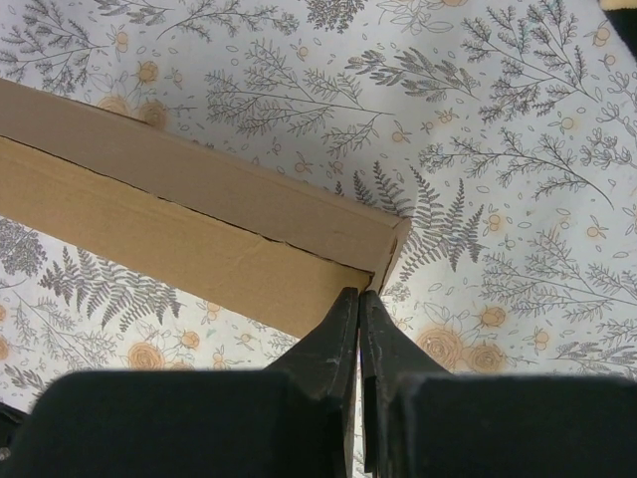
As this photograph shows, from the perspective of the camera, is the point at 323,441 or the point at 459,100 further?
the point at 459,100

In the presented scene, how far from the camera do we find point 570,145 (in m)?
0.323

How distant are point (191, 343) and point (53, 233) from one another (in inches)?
9.00

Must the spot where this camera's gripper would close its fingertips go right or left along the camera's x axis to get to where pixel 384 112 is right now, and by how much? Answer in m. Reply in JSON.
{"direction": "right", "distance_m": 0.041}

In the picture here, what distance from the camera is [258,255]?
19.4cm

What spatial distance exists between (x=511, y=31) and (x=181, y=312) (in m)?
0.382

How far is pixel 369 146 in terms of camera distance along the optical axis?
0.364 meters

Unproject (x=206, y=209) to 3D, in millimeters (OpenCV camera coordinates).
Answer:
(-49, -13, 197)

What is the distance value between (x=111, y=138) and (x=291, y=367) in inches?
7.24

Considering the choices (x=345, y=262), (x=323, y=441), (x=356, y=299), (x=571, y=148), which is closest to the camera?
(x=323, y=441)

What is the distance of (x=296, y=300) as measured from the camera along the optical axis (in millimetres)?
195

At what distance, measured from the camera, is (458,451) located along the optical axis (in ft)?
0.095

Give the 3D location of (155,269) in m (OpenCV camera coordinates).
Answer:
(-0.077, 0.015, 0.215)

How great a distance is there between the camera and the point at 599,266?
32.9cm

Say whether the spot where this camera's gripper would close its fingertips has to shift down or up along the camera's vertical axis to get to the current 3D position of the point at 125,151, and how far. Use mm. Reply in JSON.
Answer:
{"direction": "up", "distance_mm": 62}

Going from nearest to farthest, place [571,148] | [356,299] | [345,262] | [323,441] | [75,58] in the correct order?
1. [323,441]
2. [356,299]
3. [345,262]
4. [571,148]
5. [75,58]

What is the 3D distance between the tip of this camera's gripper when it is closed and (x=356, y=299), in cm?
1.6

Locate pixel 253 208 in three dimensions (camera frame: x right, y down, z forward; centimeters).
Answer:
(-2.9, -1.4, 19.8)

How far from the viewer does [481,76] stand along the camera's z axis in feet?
1.095

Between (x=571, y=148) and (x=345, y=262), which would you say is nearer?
(x=345, y=262)

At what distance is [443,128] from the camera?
0.347 metres

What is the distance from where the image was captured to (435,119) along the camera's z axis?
34.7 centimetres

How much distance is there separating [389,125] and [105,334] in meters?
0.349

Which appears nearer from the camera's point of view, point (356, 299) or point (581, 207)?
point (356, 299)

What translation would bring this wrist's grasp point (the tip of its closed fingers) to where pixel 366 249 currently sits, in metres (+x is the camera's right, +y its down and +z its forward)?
(0.007, -0.015, 0.037)

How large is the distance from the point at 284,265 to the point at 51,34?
1.261ft

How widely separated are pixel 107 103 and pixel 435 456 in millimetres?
461
